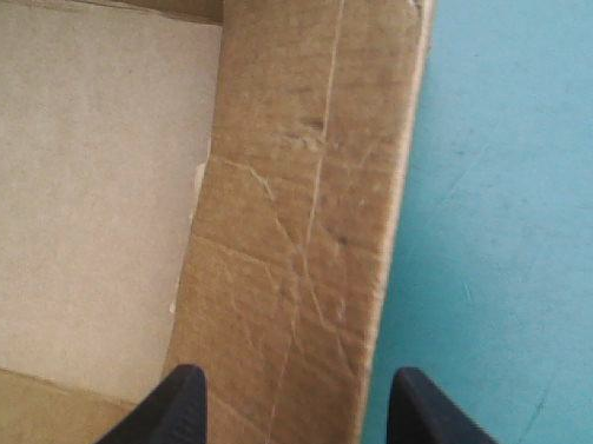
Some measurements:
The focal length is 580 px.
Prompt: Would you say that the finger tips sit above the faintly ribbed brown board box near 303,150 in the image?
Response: No.

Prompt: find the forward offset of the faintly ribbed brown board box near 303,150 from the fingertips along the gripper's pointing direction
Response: ~7.2 cm.

